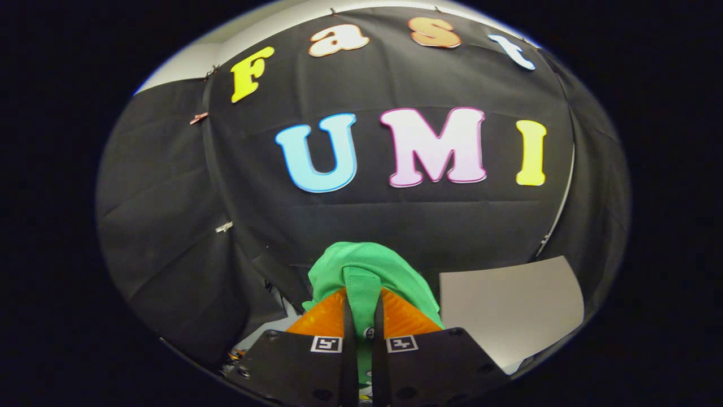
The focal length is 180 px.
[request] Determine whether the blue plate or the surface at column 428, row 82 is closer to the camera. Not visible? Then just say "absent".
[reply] absent
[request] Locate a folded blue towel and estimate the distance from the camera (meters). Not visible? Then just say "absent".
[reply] absent
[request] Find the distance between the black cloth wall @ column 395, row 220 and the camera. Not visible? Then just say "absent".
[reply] 0.713 metres
